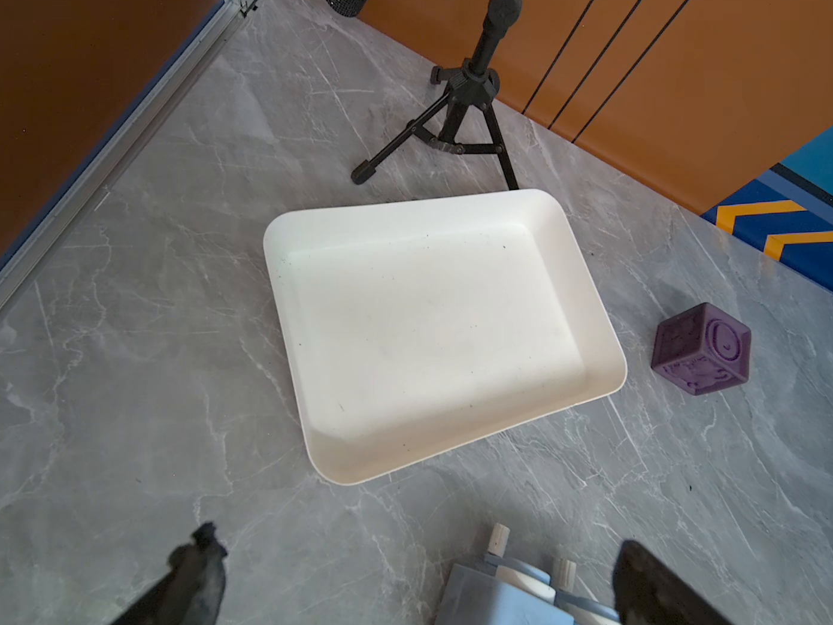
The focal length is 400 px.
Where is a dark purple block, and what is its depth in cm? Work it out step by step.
Location: (700, 358)
Endpoints: (698, 394), (704, 302)
Size in the image = √((704 - 698)² + (394 - 302)²) = 92 px
True size ≈ 8.7 cm
Distance = focal length · true size / size in the image = 400 · 8.7 / 92 = 37.8 cm
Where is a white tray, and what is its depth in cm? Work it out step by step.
Location: (449, 335)
Endpoints: (289, 360), (581, 255)
Size in the image = √((581 - 289)² + (360 - 255)²) = 310 px
True size ≈ 27.4 cm
Distance = focal length · true size / size in the image = 400 · 27.4 / 310 = 35.4 cm
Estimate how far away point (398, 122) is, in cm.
41.2
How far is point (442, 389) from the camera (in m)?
0.332
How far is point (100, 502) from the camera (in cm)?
24.4
